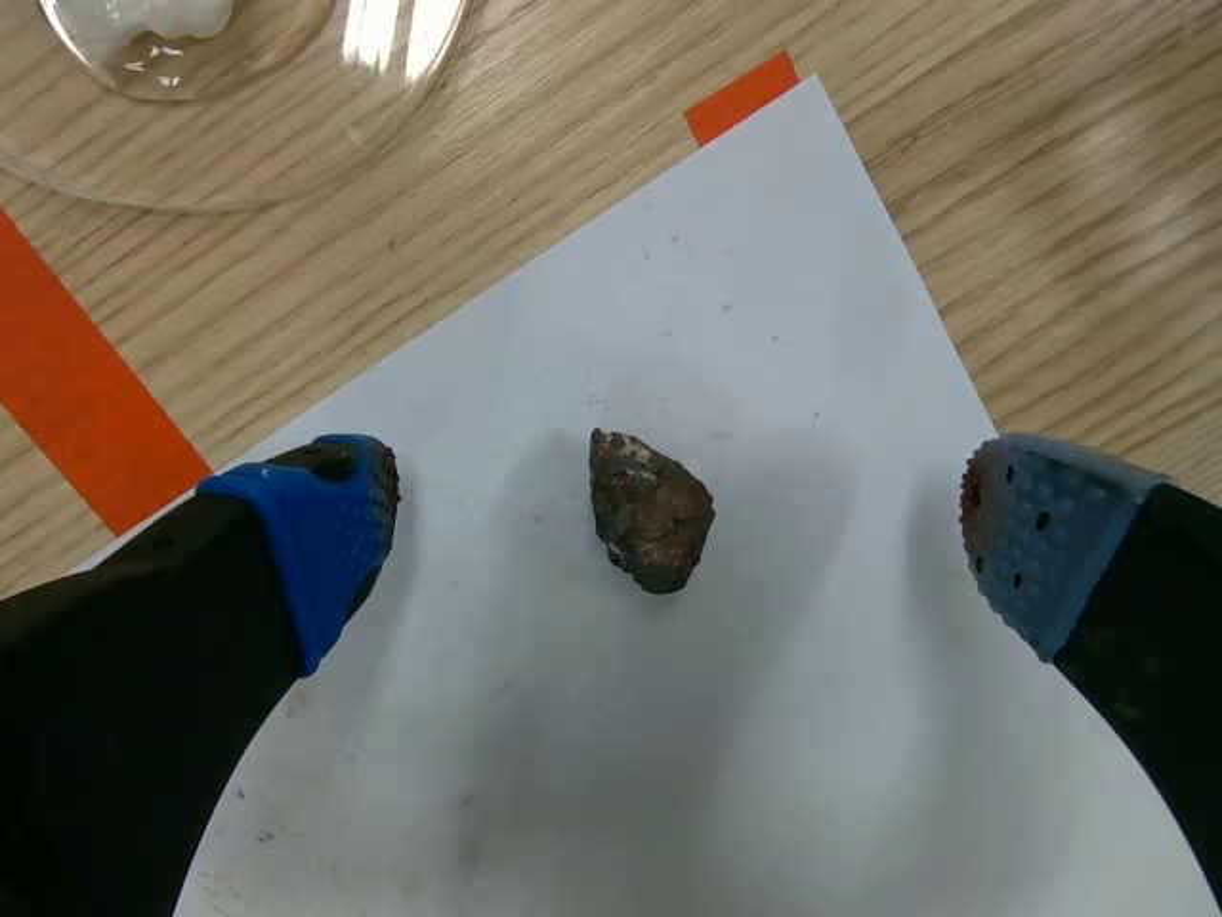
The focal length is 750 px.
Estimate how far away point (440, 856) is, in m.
0.142
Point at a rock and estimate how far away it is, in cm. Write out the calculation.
Pixel: (650, 509)
Endpoints: (591, 484), (701, 549)
Apparent size = sqrt((701 - 591)^2 + (549 - 484)^2) = 128 px
Real size: about 2.0 cm
Distance from the camera = focal length * real size / apparent size = 750 * 2.0 / 128 = 11.7 cm
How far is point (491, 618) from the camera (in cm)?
13.3
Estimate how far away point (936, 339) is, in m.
0.130
